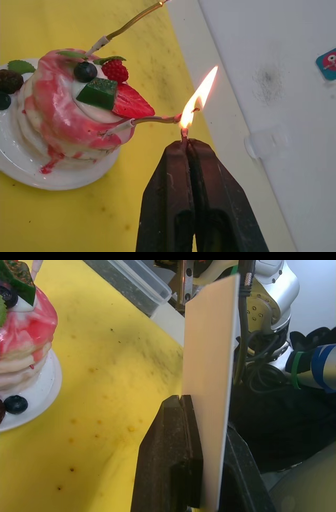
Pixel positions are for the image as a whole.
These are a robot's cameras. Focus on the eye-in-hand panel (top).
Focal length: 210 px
So how far away from us is pixel (89, 98) in this picture, in centimeters? 13.1 cm
Along the viewing direction, how far away is pixel (123, 139), in centimeters? 15.2 cm
So how far is the burning match near (184, 133) from pixel (89, 98), in centimeters? 6.6 cm
5 cm — is the burning match near (184, 133) closer than that to the camera? Answer yes or no. no
For this image, determine the depth of pixel (89, 95). In centimeters, please. 13.1 cm
Range to pixel (37, 12), in centimeters? 21.7 cm
Could you work out the distance between pixel (89, 95) and pixel (37, 12), in centimeters? 16.2 cm
